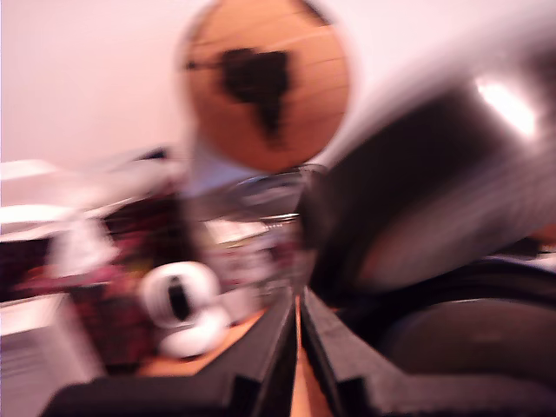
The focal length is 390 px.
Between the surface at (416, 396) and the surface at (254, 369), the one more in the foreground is the surface at (416, 396).
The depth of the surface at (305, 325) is 11 cm.
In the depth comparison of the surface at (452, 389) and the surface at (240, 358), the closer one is the surface at (452, 389).
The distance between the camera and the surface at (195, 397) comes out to 5 cm.
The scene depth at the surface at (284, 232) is 63 cm.
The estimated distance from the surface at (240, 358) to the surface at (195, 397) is 3 cm.
